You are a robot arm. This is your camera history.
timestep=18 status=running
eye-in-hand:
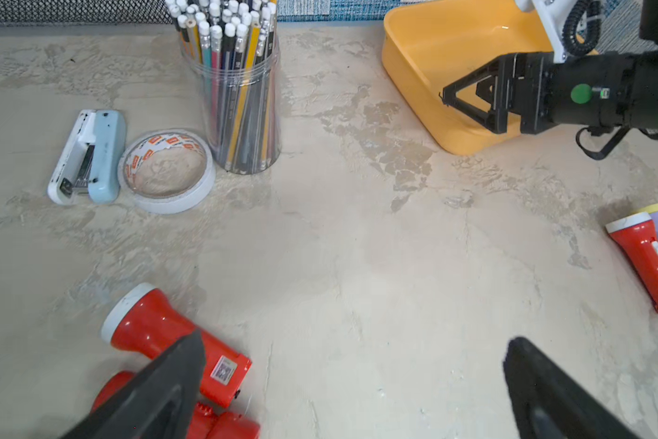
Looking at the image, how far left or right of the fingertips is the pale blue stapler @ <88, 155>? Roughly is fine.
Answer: Left by 0.29 metres
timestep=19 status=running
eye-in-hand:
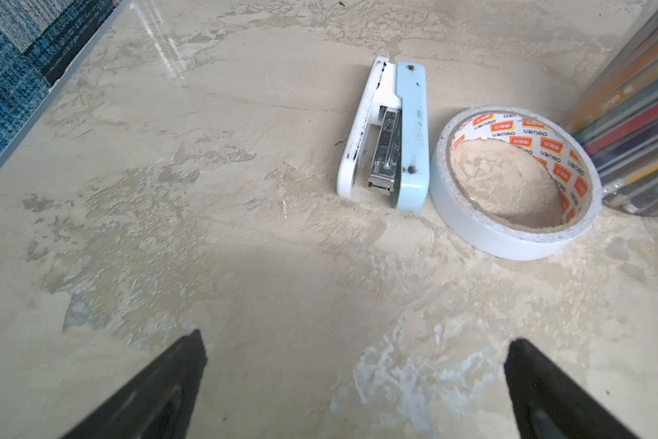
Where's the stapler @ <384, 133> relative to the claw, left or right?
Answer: Right
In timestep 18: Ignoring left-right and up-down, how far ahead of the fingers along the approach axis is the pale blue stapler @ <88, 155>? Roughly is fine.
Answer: About 0.24 metres
